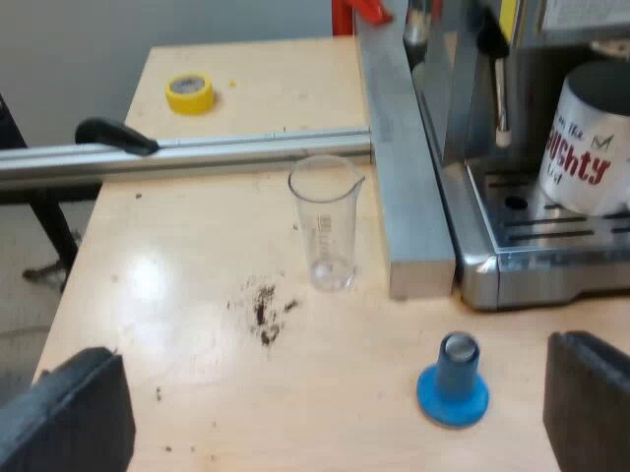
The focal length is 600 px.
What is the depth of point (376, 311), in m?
0.492
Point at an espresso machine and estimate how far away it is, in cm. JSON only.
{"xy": [472, 211], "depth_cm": 49.3}
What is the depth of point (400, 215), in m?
0.500
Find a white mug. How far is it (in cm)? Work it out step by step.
Pixel: (591, 138)
Endpoints: (584, 64), (584, 213)
Size in the image = 213 - 64 = 149 px
Real size ≈ 11.4 cm
Distance = focal length · real size / size in the image = 600 · 11.4 / 149 = 45.9 cm
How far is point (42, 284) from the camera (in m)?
1.582
